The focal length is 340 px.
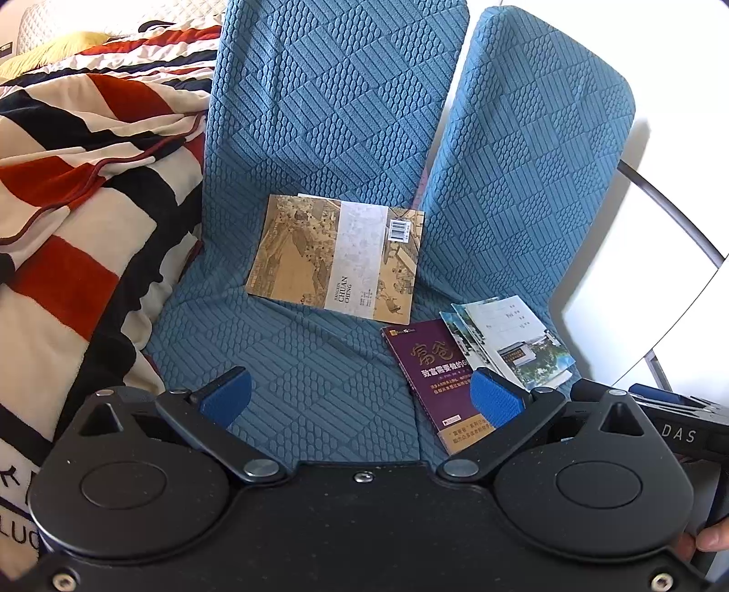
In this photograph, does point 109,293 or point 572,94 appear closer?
point 109,293

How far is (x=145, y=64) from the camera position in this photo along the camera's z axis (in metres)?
0.858

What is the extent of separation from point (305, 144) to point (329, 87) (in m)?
0.103

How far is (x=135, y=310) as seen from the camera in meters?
0.405

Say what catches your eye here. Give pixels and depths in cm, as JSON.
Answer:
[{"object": "blue seat", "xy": [319, 364], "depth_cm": 46.8}]

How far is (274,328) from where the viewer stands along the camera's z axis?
494 millimetres

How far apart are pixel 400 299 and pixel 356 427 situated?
0.766 ft

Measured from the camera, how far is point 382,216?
58.3 centimetres

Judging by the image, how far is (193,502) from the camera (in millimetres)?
46

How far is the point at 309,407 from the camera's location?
41.8cm

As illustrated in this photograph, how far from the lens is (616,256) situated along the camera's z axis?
1.865ft

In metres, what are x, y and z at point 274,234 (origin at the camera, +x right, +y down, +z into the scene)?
(-0.162, -0.099, 0.599)

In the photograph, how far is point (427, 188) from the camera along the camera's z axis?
0.553m

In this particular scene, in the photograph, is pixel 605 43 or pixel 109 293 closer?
pixel 109 293

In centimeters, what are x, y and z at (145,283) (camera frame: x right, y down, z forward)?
(-32.3, -0.8, 43.1)

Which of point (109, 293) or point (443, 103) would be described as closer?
point (109, 293)

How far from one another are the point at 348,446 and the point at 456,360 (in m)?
0.221

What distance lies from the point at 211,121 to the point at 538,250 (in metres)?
0.651
